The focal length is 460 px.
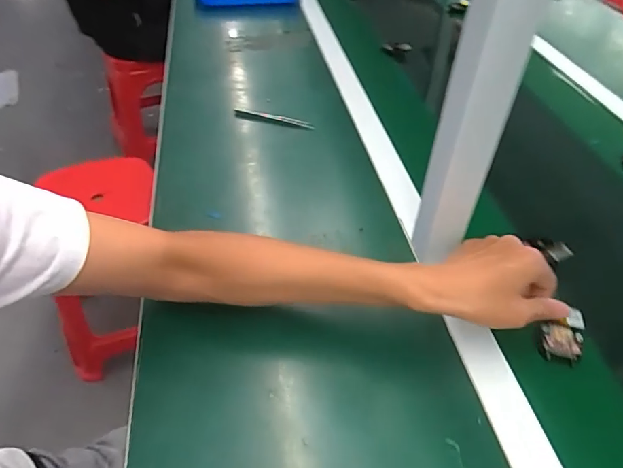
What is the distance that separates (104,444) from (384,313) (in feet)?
1.330

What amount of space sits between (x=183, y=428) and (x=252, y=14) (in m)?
0.913

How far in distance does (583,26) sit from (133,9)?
122.4cm

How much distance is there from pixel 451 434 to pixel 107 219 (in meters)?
0.331

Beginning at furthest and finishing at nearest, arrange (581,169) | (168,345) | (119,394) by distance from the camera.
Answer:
1. (119,394)
2. (581,169)
3. (168,345)

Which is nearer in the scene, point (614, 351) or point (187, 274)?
point (187, 274)

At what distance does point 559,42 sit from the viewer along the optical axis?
3.391ft

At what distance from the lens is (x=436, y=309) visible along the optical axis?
0.388 metres

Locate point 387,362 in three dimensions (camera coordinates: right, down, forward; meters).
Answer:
(0.071, 0.120, 0.428)

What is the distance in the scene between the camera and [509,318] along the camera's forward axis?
0.390 m

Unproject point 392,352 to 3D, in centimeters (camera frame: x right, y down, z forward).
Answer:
(7.7, 11.2, 43.8)

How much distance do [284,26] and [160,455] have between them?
88.4 centimetres

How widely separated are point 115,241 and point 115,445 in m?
0.352

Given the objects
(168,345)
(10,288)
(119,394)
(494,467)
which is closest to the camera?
(10,288)

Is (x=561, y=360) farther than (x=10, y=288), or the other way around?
(x=561, y=360)

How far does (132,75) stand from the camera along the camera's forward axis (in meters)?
1.516

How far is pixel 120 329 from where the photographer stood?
1063mm

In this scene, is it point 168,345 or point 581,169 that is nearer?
point 168,345

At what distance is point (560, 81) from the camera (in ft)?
2.500

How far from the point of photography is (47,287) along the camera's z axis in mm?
318

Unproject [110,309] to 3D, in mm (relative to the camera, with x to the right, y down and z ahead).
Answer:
(-452, 169, 1039)

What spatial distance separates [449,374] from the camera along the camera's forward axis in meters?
0.415

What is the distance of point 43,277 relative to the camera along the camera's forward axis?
306mm
